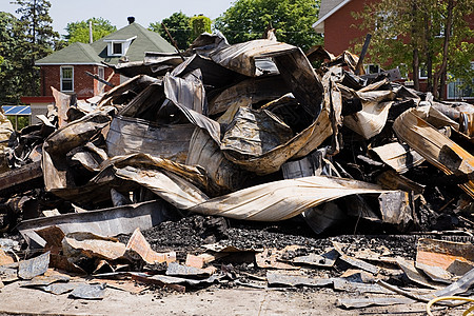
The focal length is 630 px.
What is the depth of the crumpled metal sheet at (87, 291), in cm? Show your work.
Edge pixels: (70, 291), (105, 291)
Real size: about 24.9 cm
Apparent size = 105 - 70 = 35 px
Distance = focal length * real size / apparent size = 630 * 24.9 / 35 = 448.2 cm
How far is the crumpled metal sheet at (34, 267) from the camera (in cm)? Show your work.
Edge pixels: (17, 273), (49, 261)
Real size: about 27.5 cm
Apparent size = sqrt((49 - 17)^2 + (273 - 261)^2) = 34 px
Distance = focal length * real size / apparent size = 630 * 27.5 / 34 = 509.6 cm
